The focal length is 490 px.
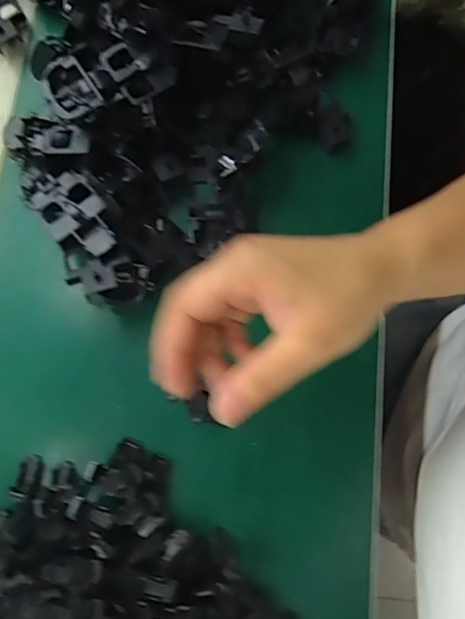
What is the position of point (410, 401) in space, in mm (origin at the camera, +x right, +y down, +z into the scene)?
(172, 89, 469)

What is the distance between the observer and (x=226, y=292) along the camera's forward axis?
0.229m

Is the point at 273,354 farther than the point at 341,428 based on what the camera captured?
No

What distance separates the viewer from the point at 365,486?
338 millimetres

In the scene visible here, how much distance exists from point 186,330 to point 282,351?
49mm

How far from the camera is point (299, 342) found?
0.224 meters

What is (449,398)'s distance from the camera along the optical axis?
1.392 feet

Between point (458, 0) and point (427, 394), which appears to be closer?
point (427, 394)

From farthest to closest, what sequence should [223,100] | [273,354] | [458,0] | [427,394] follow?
[458,0] → [427,394] → [223,100] → [273,354]

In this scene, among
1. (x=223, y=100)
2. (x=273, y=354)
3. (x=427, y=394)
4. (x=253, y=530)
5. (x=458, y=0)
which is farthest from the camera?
(x=458, y=0)

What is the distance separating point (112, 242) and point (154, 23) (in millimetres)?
142

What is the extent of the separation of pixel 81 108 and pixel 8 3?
16.4 cm

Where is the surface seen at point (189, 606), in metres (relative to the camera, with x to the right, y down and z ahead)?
(-0.025, 0.179, 0.293)

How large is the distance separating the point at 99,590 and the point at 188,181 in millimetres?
284

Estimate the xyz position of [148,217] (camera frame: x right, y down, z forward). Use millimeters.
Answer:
(-60, -67, 350)

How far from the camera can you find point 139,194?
0.347 meters

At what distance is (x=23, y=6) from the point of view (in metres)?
0.392

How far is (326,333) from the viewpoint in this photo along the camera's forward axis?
0.226 metres

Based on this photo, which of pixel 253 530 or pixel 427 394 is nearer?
pixel 253 530

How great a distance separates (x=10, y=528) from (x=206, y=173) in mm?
279

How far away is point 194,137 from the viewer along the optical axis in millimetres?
365

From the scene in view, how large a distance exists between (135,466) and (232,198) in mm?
204

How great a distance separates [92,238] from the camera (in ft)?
1.090
